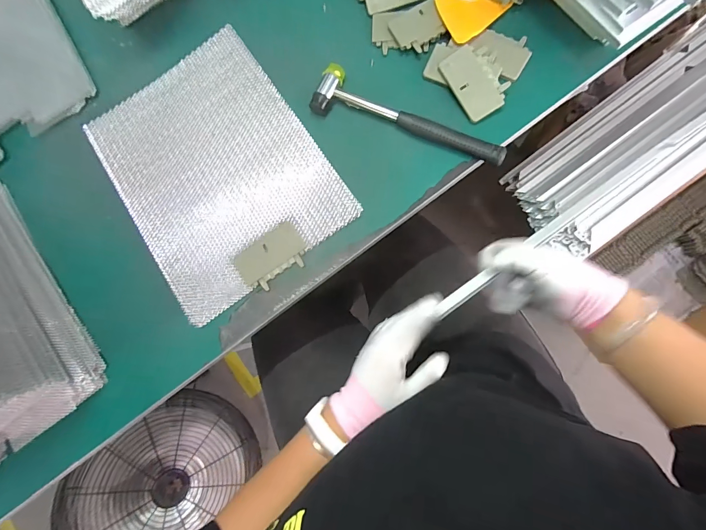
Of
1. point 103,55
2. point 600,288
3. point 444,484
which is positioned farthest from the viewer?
point 103,55

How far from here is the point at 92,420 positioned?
0.432 m

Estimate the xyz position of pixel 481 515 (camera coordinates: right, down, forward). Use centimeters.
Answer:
(7.4, 14.5, 20.5)

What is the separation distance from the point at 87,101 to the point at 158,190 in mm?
169

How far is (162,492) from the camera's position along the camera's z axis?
0.837 metres

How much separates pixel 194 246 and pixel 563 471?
1.395ft

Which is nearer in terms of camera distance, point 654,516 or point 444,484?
point 654,516

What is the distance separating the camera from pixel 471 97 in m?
0.423

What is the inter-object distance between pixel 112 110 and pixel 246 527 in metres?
0.542

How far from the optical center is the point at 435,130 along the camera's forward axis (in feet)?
1.398

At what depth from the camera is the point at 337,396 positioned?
0.395 meters

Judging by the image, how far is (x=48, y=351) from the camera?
15.79 inches

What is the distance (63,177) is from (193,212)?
0.197m

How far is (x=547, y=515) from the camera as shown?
0.643 ft

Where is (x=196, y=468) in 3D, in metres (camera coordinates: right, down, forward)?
(-0.389, 0.505, 0.884)

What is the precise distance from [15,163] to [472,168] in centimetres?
60.3

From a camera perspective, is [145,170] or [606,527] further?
[145,170]

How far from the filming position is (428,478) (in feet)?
0.797

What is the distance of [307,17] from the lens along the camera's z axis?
0.478 meters

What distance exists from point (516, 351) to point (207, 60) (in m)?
0.582

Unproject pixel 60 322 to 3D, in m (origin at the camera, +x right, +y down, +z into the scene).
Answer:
(-0.360, 0.071, 0.438)

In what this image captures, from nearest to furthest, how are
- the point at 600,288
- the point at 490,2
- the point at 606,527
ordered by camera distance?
the point at 606,527 < the point at 600,288 < the point at 490,2
